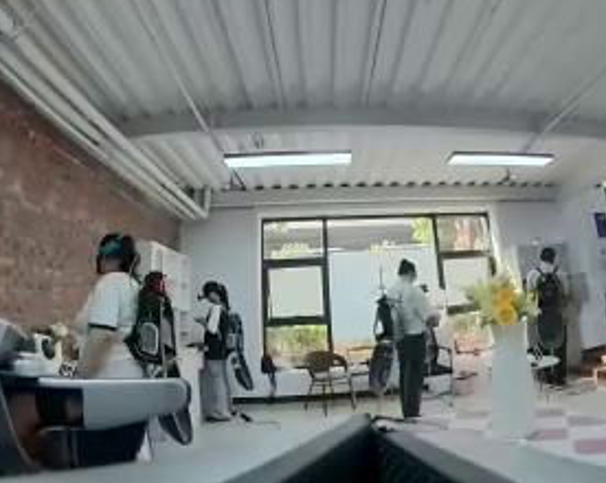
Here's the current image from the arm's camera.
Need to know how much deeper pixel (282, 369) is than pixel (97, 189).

1.35 m.

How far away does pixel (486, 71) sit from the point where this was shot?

2.32 m.

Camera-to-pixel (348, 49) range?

2.27 m.

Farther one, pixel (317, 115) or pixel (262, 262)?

Pixel (262, 262).

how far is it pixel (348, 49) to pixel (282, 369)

3.95 m.

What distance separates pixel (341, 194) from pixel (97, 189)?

3.08 m.

